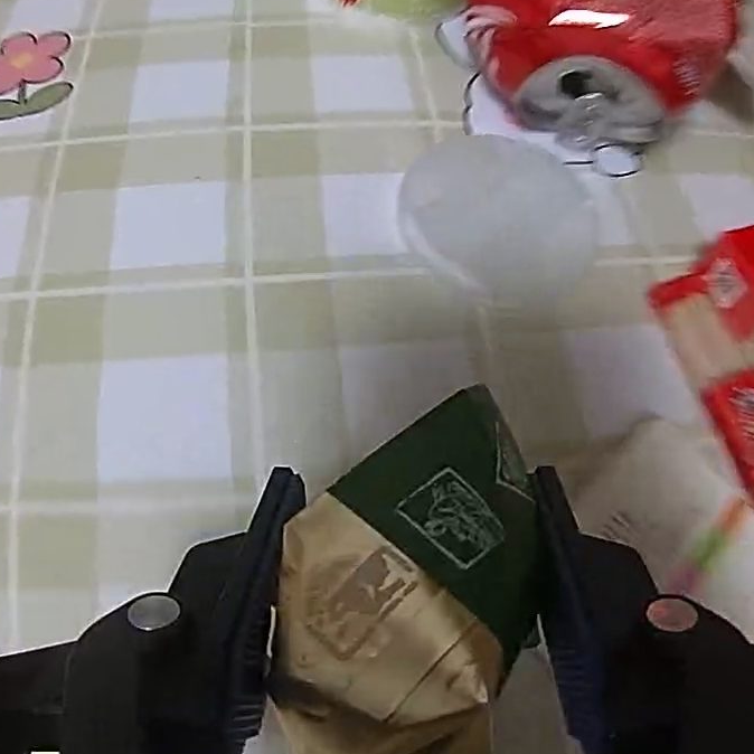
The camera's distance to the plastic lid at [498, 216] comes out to 21.7 centimeters.
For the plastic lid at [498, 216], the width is 6.6 centimeters.
